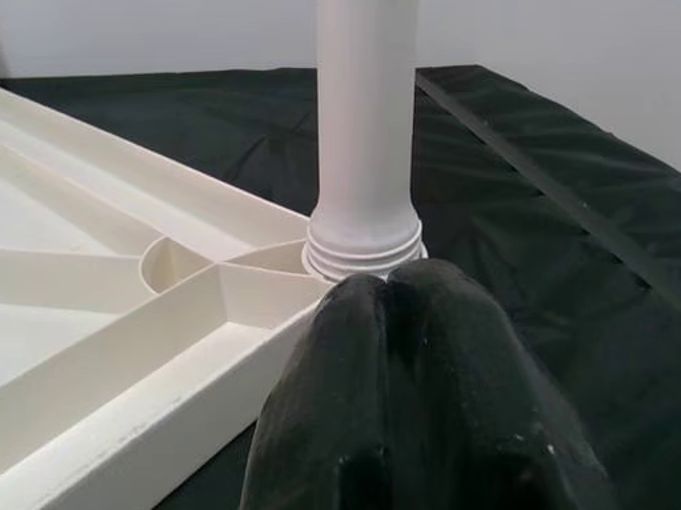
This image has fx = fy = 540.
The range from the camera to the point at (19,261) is 8.6 in.
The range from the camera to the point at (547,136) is 17.3 in.
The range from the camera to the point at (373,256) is 7.4 in.
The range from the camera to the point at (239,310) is 8.1 in.
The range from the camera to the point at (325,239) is 7.4 in.
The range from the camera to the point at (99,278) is 8.5 in.
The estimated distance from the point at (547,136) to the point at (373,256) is 12.4 in.
